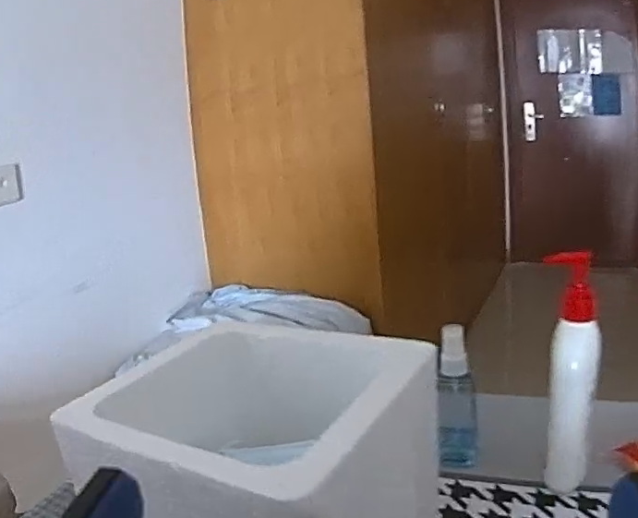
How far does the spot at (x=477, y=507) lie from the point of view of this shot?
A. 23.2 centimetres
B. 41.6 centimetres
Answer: B
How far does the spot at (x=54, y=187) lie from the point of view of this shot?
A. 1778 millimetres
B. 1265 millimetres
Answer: B
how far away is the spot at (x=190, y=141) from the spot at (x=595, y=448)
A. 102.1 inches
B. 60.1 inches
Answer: B
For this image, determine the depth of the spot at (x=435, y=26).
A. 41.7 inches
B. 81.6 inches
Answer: B
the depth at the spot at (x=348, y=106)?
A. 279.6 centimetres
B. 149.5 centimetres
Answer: B
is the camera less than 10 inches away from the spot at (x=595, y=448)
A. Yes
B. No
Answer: B
